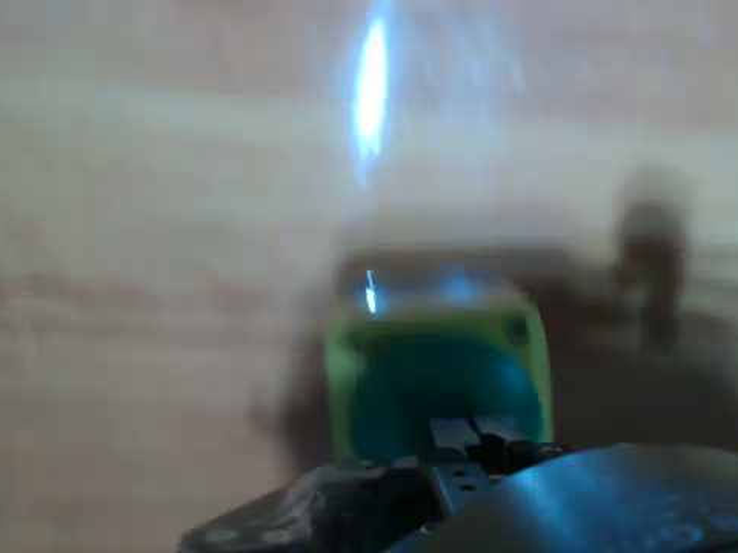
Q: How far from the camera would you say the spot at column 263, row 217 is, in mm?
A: 289 millimetres.
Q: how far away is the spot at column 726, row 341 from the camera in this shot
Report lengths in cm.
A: 29.3 centimetres.
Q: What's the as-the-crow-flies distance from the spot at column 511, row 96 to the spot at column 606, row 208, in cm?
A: 6.0 centimetres.
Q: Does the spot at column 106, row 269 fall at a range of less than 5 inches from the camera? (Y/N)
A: N.
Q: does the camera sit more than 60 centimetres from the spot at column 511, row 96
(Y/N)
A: N.
